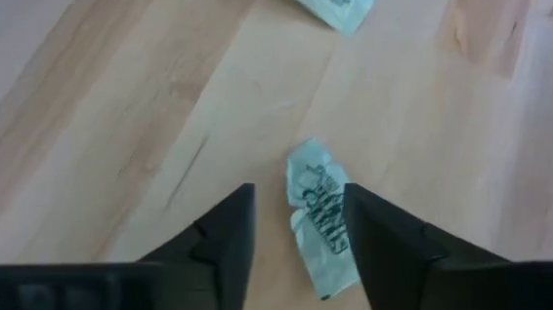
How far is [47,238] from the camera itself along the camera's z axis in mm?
121

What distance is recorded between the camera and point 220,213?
0.082m

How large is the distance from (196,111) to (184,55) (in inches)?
1.13

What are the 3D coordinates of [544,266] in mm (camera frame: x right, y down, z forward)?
(32, 13, 37)

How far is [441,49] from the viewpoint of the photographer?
0.517ft

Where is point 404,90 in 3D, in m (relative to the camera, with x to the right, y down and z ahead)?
(0.061, -0.031, 0.150)

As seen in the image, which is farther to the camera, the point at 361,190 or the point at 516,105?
the point at 516,105

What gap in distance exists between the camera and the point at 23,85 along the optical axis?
5.30 inches

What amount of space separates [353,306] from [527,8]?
0.180 meters

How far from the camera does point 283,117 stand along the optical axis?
0.141 meters

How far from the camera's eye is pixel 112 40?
144 millimetres

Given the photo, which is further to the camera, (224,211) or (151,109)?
(151,109)

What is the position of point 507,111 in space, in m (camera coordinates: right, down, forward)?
(0.111, -0.021, 0.152)

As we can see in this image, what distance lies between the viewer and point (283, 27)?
0.153m

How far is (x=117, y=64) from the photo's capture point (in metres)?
0.141

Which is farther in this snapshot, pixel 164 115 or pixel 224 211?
pixel 164 115

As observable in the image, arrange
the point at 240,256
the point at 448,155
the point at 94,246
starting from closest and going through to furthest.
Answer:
the point at 240,256, the point at 94,246, the point at 448,155

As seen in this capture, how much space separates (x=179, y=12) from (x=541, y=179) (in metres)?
0.185

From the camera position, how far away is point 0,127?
129 mm

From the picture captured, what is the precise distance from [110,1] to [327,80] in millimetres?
109

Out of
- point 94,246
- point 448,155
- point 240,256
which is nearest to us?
point 240,256

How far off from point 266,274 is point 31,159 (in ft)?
0.342
